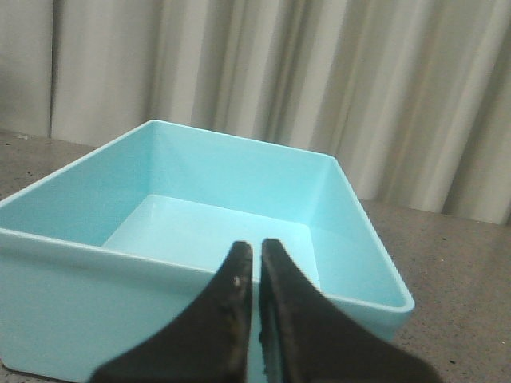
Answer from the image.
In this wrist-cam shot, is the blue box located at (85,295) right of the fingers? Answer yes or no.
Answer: No
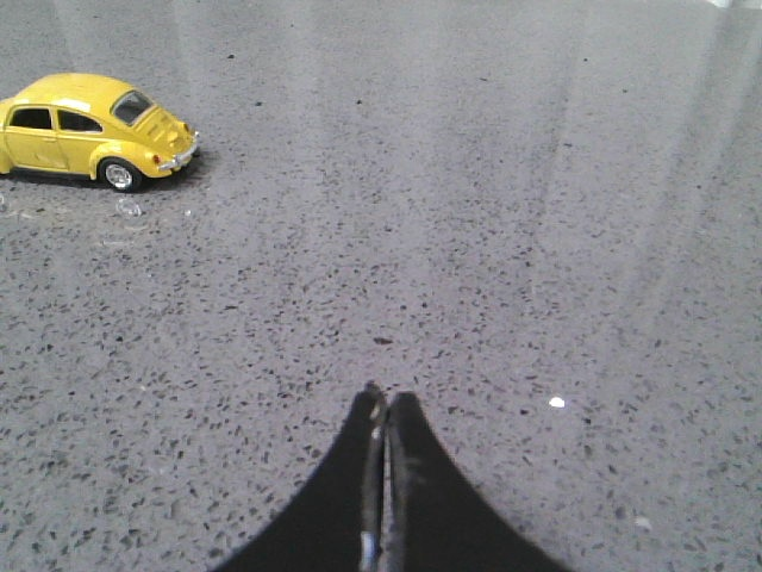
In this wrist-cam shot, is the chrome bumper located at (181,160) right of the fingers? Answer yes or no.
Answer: No
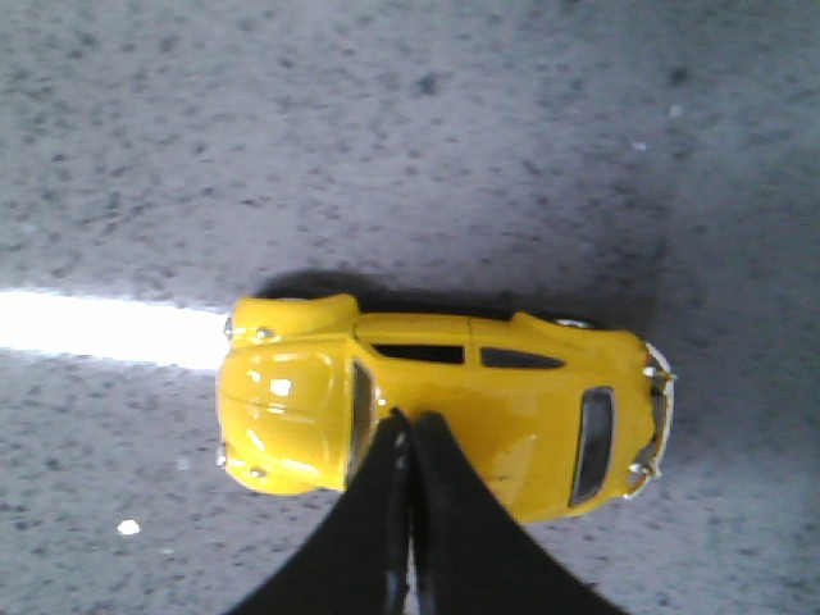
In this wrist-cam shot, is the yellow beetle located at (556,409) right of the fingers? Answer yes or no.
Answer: Yes
